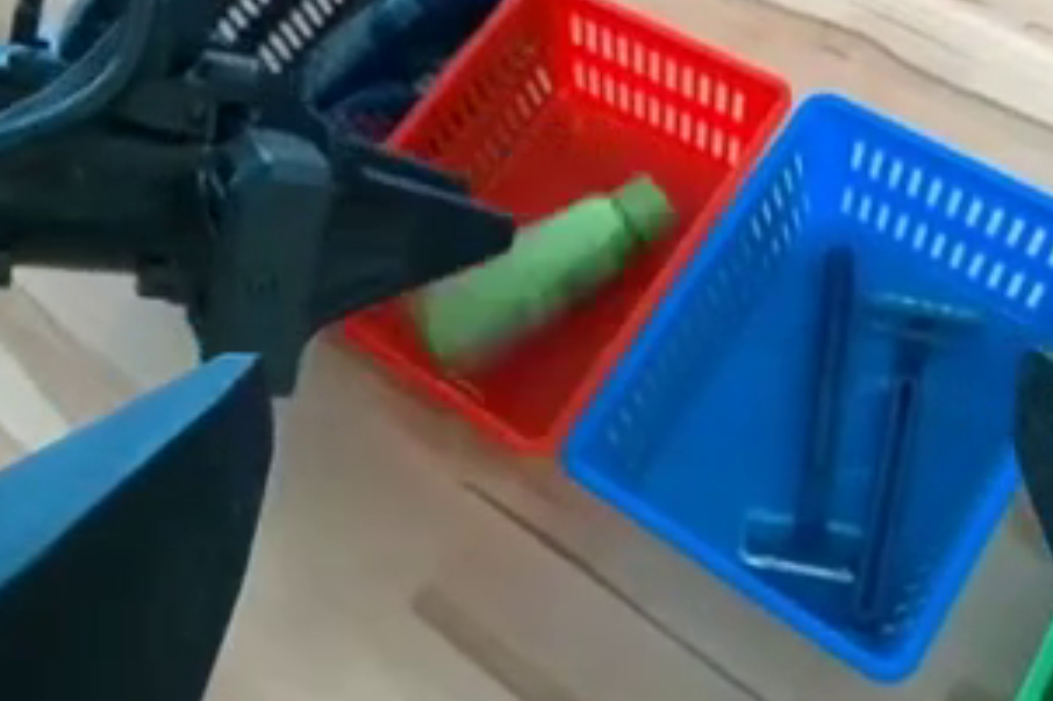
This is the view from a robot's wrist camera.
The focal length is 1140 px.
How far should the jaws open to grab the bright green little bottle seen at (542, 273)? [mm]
Around 32 mm across.
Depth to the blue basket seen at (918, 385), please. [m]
0.381 m, roughly.
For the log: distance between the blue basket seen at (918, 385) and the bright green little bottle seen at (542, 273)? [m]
I get 0.132 m.
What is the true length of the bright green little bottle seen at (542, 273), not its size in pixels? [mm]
It measures roughly 99 mm.
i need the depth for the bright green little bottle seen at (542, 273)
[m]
0.376 m or so.
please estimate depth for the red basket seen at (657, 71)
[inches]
Close to 16.4 in.
